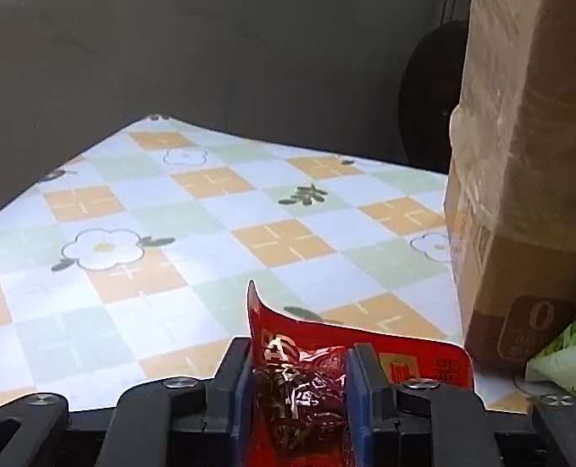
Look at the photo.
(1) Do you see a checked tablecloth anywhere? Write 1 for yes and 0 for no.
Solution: 1
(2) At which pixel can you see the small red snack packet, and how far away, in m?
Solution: (310, 395), 0.13 meters
